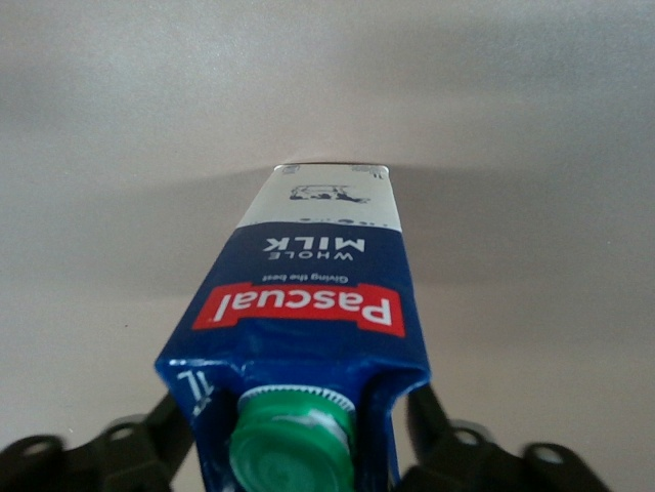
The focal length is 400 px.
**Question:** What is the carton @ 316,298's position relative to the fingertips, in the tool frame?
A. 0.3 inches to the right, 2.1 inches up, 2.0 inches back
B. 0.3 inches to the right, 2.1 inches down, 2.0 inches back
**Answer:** A.

